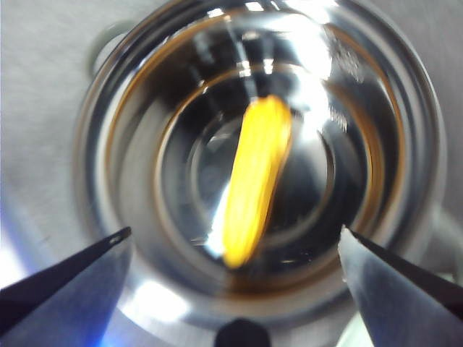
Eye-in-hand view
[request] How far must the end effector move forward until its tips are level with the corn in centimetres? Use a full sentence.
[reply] Projected onto the approach axis, the distance from the fingertips to the corn comes to 11.3 cm.
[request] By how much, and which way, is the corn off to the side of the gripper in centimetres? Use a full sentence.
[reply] The lateral shift required before the jaws line up with the corn is 1.5 cm to the right.
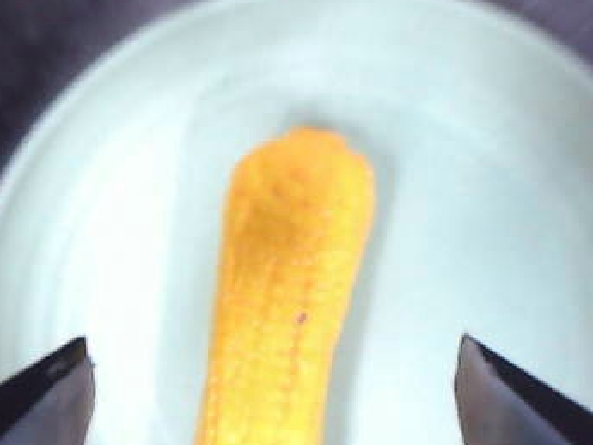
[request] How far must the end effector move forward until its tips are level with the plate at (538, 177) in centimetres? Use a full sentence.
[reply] Projected onto the approach axis, the distance from the fingertips to the plate comes to 10.1 cm.
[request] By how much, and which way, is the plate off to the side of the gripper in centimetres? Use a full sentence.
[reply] The lateral shift required before the jaws line up with the plate is 7.7 cm to the right.
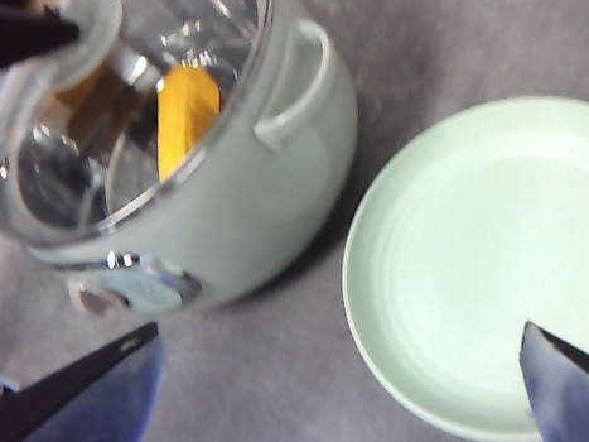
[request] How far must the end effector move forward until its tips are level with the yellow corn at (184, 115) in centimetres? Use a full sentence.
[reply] Projected onto the approach axis, the distance from the fingertips to the yellow corn at (184, 115) comes to 28.7 cm.
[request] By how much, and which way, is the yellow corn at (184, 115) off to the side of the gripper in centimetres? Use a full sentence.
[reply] The lateral shift required before the jaws line up with the yellow corn at (184, 115) is 11.1 cm to the left.
